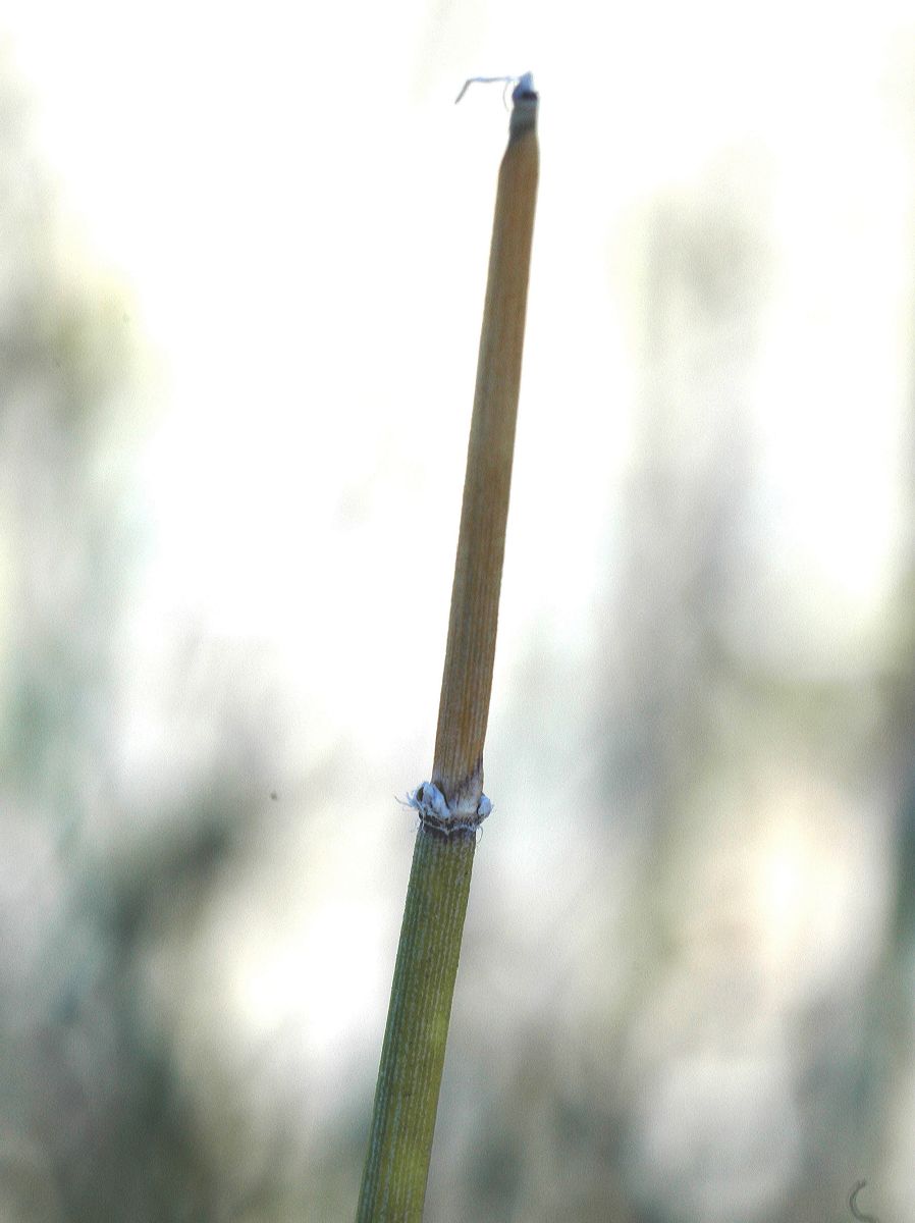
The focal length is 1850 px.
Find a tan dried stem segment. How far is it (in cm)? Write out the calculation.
Location: (486, 473)
Opposite edges: (456, 806), (530, 92)
Size in the image = √((530 − 456)² + (806 − 92)²) = 718 px
Physical size ≈ 3.2 cm
Distance = focal length × physical size / size in the image = 1850 × 3.2 / 718 = 8.2 cm
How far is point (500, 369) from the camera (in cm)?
8.1
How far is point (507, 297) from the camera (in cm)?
8.0
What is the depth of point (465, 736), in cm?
8.7
